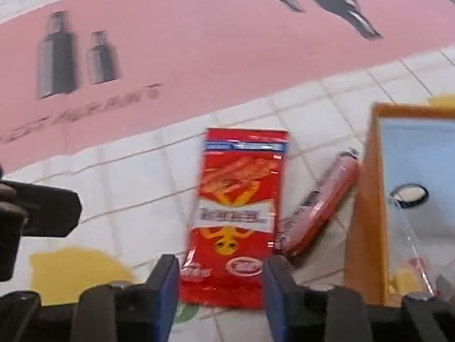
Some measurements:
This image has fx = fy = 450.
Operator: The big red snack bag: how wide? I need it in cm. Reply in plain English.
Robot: roughly 5.5 centimetres
